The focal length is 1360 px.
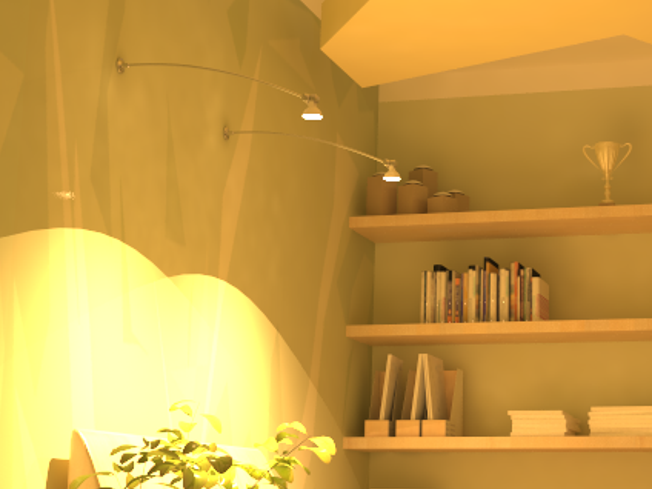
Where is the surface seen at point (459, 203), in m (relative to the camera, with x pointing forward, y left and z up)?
(5.05, -0.49, 0.15)

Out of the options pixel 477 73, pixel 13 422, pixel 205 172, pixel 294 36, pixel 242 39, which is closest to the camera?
pixel 13 422

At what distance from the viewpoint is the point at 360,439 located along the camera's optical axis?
4.84 meters

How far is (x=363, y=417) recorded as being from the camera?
507cm

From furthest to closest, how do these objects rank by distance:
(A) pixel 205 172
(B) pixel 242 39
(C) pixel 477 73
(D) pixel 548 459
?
(C) pixel 477 73
(D) pixel 548 459
(B) pixel 242 39
(A) pixel 205 172

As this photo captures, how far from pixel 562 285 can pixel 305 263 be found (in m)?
1.03

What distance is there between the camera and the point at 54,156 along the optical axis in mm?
3162

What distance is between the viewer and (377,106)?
5371 millimetres

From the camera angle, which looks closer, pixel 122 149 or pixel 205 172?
pixel 122 149

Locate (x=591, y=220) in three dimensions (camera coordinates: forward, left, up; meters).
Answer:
(4.74, -0.93, 0.08)

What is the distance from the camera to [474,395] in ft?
16.5

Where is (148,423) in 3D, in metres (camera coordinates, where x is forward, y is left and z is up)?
(3.52, 0.44, -0.45)

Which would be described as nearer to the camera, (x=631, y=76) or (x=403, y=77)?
(x=403, y=77)

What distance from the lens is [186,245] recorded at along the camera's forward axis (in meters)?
3.76

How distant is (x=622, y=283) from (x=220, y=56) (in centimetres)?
178

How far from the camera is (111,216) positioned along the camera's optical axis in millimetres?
3389

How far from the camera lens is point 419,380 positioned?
15.9 ft

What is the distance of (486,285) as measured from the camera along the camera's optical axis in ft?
15.9

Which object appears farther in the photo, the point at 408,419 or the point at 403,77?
the point at 408,419

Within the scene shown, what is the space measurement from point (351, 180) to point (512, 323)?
822mm

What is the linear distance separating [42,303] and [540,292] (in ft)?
7.15

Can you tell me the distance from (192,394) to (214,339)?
204 mm

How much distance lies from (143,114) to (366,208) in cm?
163
